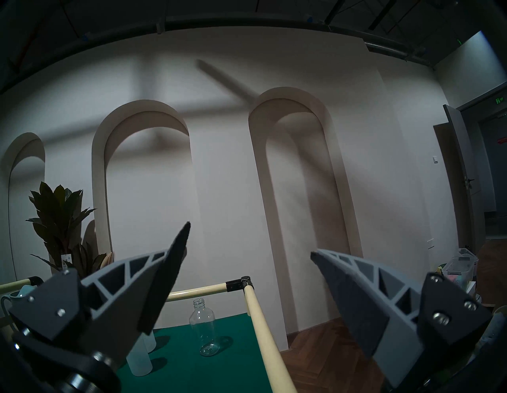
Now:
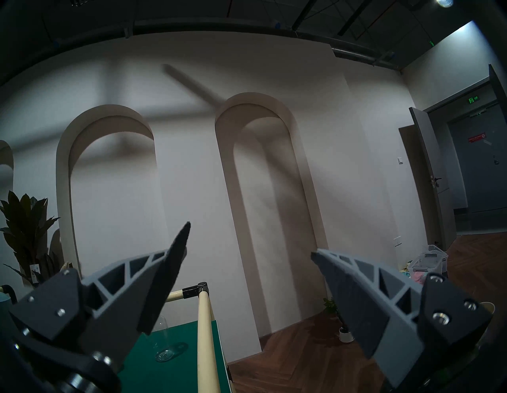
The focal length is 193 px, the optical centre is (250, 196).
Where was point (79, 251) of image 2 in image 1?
[114, 242]
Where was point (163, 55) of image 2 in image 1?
[196, 51]
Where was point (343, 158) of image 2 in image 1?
[379, 155]
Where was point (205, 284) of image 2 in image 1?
[248, 278]
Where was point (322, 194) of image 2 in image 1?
[356, 192]
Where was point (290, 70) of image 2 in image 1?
[323, 64]
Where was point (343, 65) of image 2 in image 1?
[376, 60]
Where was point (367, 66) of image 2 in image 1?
[400, 61]
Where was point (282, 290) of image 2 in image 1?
[311, 289]
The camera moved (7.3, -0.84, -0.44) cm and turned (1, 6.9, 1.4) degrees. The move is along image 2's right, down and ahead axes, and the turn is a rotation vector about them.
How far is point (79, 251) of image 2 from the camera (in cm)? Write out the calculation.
Match in image 1: (114, 242)
Lens distortion: too large to triangulate
Estimated depth ≈ 133.9 cm
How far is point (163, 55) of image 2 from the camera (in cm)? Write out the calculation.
Match in image 1: (196, 51)
Lens distortion: too large to triangulate
Estimated depth ≈ 158.9 cm
